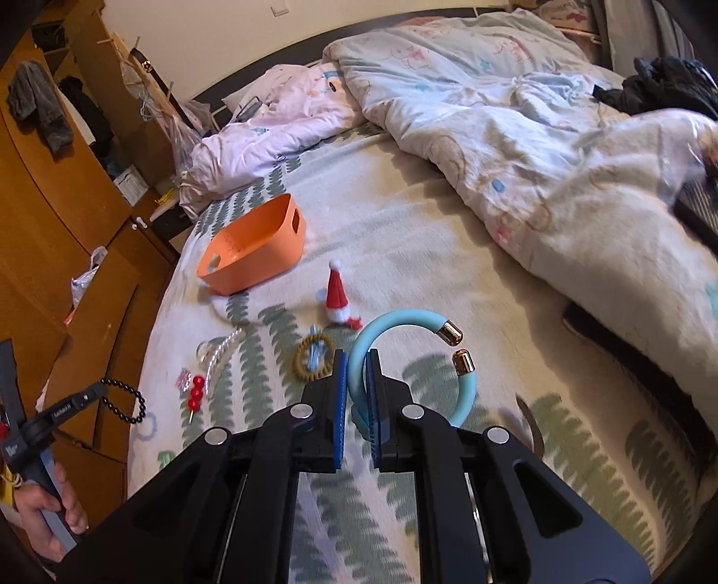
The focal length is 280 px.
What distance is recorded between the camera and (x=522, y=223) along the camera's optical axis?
260mm

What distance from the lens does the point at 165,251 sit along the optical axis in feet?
4.758

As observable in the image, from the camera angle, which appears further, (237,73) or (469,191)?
(237,73)

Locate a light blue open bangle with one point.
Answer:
(406, 354)

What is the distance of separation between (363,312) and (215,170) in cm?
73.9

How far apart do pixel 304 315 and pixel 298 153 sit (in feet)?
2.096

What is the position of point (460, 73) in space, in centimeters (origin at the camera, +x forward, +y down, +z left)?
(72.2, -76.8, -37.9)

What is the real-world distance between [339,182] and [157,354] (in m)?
0.519

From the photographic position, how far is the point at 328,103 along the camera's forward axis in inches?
30.97

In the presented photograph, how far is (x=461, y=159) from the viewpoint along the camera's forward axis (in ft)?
1.150

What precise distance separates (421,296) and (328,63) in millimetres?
1046

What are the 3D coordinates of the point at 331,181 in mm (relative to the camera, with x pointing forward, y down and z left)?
(592, -239, 52)

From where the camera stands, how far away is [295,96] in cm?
79.9

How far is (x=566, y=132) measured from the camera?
31.3 cm

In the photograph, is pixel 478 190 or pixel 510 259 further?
pixel 478 190

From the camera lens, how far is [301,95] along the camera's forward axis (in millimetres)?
800

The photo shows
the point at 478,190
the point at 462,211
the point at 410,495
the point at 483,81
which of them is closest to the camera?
the point at 410,495

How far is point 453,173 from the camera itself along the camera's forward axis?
0.361 m

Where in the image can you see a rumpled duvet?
(562,179)
